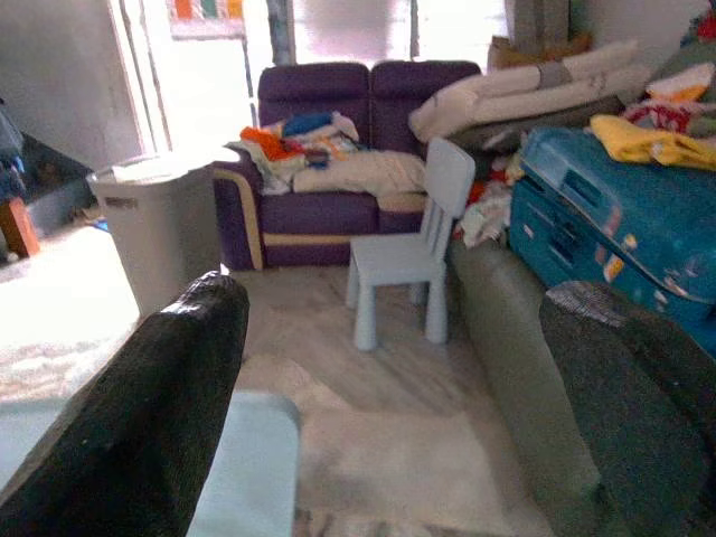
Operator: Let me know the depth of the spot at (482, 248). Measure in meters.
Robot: approximately 1.296 m
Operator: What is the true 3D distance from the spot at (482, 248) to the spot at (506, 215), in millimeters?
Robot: approximately 113 mm
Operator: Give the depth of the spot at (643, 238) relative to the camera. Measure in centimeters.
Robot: approximately 68.6 cm
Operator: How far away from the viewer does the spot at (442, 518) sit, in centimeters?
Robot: approximately 101.8 cm
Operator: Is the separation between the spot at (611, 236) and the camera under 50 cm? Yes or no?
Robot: no
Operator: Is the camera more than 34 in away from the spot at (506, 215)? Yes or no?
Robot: yes
